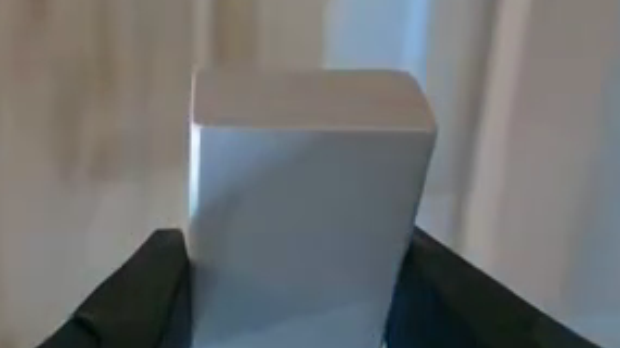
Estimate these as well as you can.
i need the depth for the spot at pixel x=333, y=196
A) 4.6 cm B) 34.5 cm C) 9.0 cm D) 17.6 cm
C) 9.0 cm
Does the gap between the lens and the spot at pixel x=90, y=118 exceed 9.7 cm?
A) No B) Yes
B) Yes
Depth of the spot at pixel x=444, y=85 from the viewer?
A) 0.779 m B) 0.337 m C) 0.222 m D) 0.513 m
C) 0.222 m
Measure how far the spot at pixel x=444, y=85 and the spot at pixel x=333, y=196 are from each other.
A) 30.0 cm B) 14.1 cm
B) 14.1 cm
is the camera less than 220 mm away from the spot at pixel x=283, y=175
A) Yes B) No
A) Yes
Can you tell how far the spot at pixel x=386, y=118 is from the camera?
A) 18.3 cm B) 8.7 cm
B) 8.7 cm
